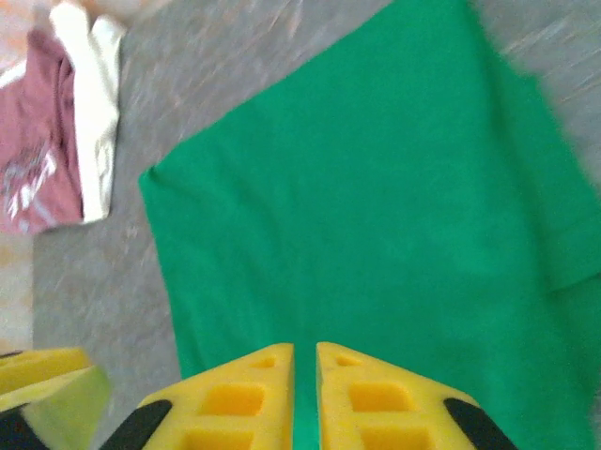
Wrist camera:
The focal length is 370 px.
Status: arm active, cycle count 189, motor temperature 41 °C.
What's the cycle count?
The cycle count is 189.
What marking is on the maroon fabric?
A whitish print
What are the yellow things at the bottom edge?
Gripper fingers
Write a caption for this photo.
A robot gripper hovers over a piece of cloth laid on a grey surface, with more folded fabric nearby.
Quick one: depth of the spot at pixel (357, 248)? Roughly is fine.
20 centimeters
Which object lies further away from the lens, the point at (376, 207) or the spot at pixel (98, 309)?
the spot at pixel (98, 309)
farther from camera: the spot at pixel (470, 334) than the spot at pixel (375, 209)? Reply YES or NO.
NO
